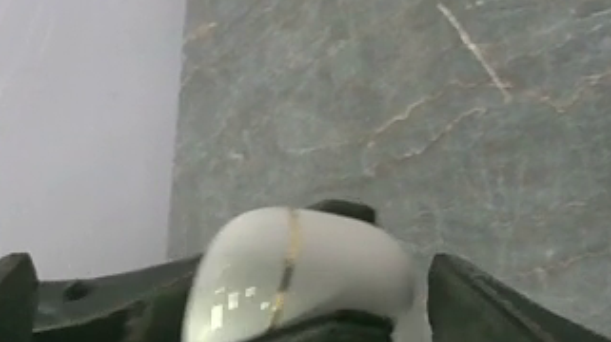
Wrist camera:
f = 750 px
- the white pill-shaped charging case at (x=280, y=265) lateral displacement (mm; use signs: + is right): 9
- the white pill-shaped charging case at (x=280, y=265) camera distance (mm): 139
